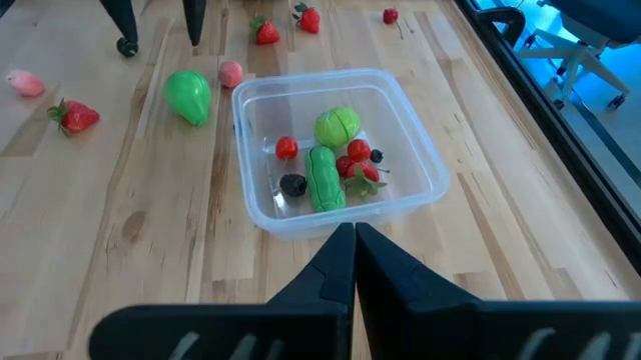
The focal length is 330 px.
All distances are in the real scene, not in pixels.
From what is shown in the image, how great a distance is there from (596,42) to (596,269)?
2228mm

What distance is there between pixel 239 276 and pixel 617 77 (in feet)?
9.227

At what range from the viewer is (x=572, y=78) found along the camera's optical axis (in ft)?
6.887

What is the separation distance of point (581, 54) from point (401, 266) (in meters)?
2.729

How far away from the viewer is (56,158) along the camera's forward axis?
33.3cm

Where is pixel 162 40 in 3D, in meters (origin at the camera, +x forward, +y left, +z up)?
(0.461, 0.234, 0.202)

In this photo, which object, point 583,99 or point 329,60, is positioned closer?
point 329,60

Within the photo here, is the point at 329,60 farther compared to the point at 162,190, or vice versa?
the point at 329,60

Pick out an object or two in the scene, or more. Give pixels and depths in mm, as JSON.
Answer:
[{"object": "pale green ball", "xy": [338, 127], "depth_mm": 340}, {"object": "tupperware", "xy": [426, 150], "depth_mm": 296}]

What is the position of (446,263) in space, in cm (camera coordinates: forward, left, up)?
(30.7, -11.3, -7.7)

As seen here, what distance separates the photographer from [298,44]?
48.6 cm

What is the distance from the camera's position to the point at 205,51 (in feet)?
1.495

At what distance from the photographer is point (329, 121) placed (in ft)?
1.122

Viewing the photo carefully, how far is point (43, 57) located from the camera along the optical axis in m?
0.417

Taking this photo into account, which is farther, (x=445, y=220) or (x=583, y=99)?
(x=583, y=99)

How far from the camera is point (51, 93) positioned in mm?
383

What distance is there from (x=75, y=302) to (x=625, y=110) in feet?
9.228

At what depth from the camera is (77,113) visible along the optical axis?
343 mm
